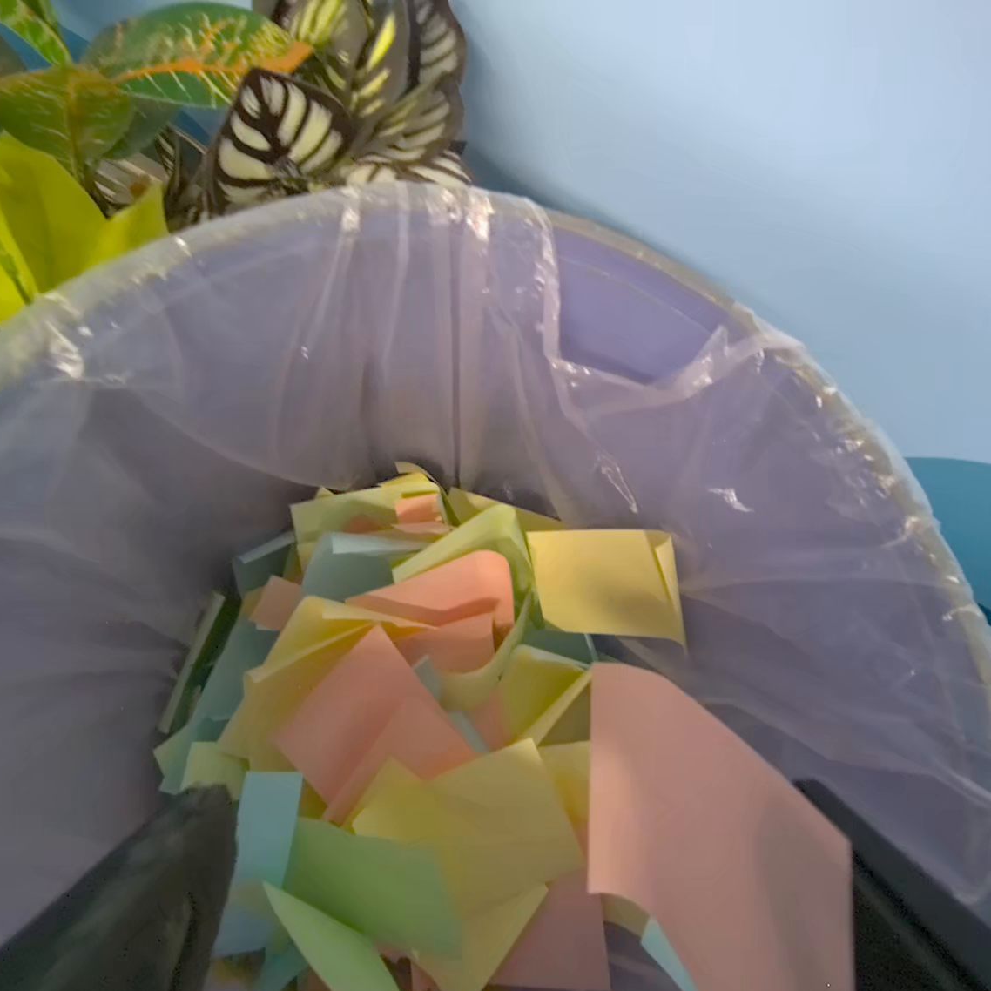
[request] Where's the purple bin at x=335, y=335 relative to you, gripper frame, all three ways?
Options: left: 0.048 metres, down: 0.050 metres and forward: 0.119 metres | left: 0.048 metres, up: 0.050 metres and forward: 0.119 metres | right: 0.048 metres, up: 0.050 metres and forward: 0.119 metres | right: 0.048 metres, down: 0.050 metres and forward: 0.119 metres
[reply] left: 0.048 metres, up: 0.050 metres and forward: 0.119 metres
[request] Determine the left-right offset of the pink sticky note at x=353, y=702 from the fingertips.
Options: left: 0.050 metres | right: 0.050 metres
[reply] left: 0.050 metres
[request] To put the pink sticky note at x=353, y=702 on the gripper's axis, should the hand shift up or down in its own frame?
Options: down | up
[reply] down
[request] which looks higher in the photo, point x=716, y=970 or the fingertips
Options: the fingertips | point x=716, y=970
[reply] the fingertips
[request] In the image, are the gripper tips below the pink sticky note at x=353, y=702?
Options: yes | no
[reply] yes
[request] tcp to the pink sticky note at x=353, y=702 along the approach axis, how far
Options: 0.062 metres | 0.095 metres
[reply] 0.095 metres
